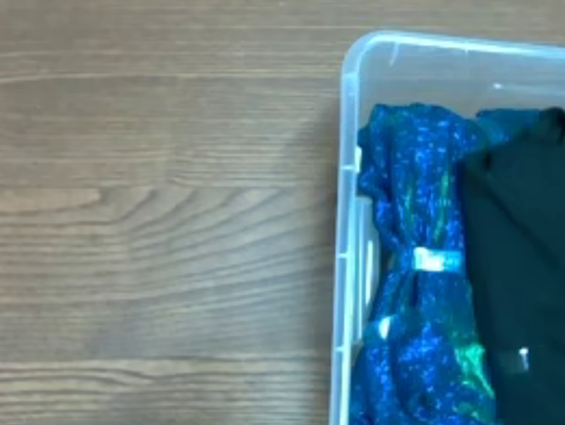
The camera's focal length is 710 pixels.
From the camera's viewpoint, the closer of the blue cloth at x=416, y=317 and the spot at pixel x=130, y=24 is the blue cloth at x=416, y=317.
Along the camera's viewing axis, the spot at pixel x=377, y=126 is 42.5cm out.
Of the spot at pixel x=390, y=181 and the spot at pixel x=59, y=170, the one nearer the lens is the spot at pixel x=390, y=181.
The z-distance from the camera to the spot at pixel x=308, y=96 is 55.6cm.
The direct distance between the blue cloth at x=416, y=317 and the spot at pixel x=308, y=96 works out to 23.2cm.
